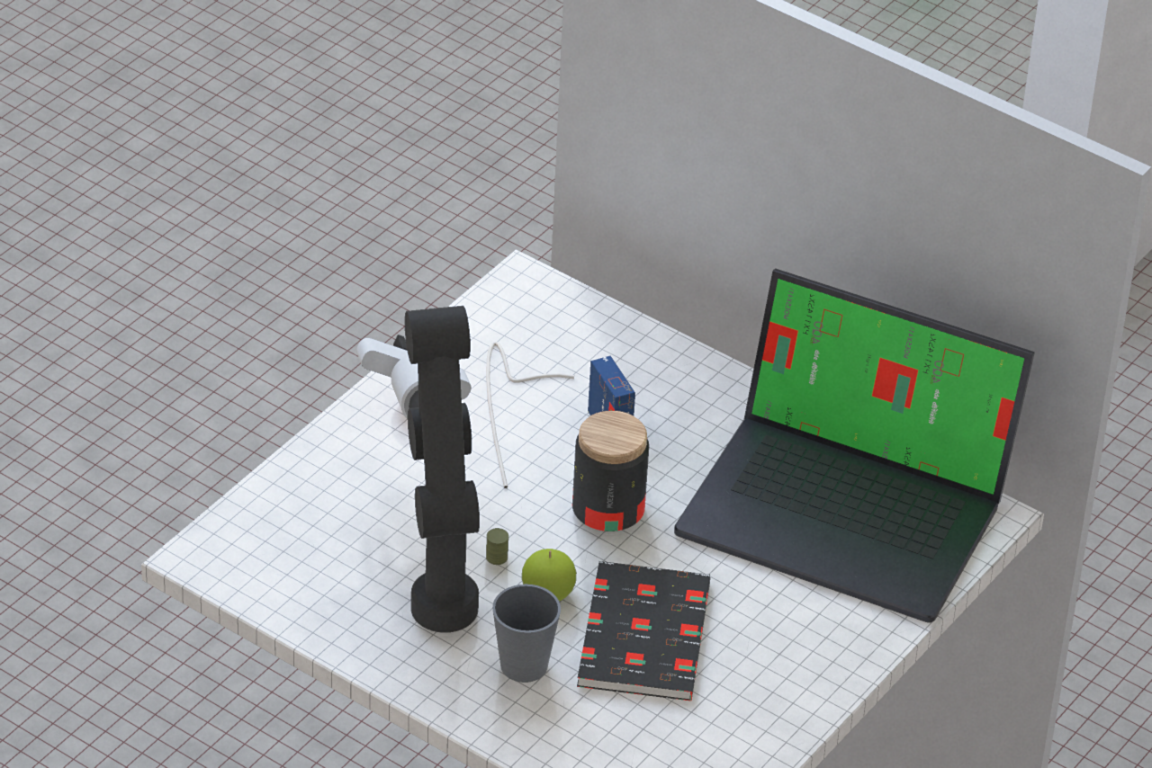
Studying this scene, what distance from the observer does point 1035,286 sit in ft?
15.85

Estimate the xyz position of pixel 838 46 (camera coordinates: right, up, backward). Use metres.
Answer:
(0.314, 0.404, -4.813)

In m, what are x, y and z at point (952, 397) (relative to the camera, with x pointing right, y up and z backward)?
(0.454, -0.017, -4.851)

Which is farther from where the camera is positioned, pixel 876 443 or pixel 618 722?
pixel 876 443

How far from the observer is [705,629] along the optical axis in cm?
471.7

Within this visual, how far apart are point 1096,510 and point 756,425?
1400mm

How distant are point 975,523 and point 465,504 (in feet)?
2.18

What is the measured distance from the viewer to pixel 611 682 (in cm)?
462.5

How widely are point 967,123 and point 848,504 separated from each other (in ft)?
1.60

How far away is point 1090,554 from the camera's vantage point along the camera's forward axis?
6.16 m

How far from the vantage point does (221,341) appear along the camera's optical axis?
6445mm

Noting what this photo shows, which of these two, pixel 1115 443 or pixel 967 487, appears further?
pixel 1115 443

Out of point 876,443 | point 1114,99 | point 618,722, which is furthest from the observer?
point 1114,99

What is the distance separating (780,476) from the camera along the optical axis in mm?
4899

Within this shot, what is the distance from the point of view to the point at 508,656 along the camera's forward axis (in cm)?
461.2

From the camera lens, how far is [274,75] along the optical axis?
6.97 metres

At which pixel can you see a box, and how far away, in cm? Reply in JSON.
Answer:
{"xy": [609, 388], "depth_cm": 489.7}

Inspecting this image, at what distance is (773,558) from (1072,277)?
0.49 m

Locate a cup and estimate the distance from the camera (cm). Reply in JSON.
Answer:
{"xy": [526, 630], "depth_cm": 457.1}
